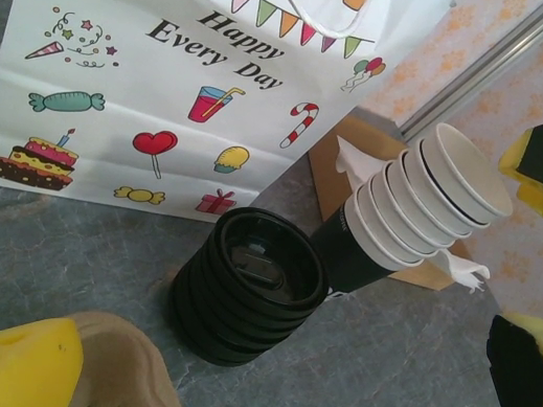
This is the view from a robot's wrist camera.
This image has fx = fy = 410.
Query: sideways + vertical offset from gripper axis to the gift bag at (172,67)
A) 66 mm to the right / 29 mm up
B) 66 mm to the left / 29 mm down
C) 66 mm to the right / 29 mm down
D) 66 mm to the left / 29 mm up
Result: D
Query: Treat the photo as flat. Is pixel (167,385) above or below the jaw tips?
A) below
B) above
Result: A
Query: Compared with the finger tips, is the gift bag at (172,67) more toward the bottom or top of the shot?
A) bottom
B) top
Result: B
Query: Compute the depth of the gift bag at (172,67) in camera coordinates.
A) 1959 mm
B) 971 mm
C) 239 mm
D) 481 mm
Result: C
